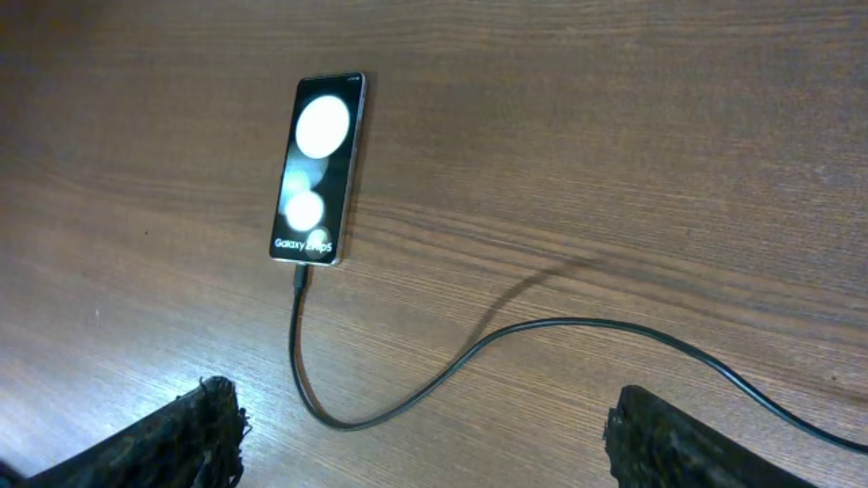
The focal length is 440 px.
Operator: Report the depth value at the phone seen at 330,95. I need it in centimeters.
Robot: 38.4
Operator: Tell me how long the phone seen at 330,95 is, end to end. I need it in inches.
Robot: 6.4
